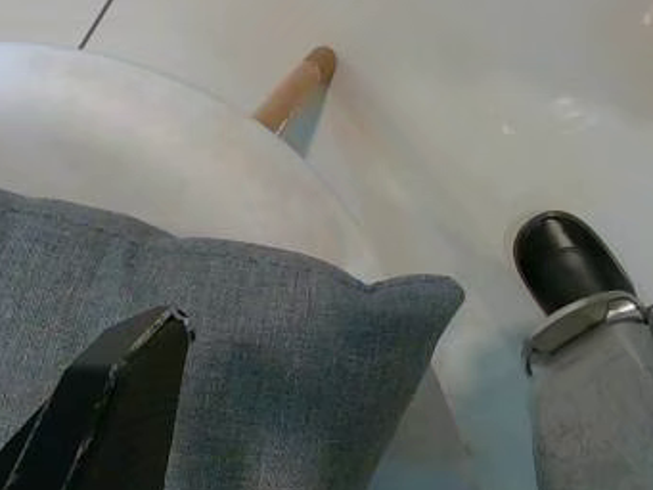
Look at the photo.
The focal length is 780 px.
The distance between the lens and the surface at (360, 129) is 0.649 metres.
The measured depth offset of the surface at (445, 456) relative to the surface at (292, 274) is 0.061 metres.
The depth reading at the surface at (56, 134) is 0.263 metres.
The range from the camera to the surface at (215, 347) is 0.209 metres.
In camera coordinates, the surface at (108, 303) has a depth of 0.211 metres.
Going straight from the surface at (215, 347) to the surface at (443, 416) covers 0.111 metres.
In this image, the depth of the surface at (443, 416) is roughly 0.285 metres.
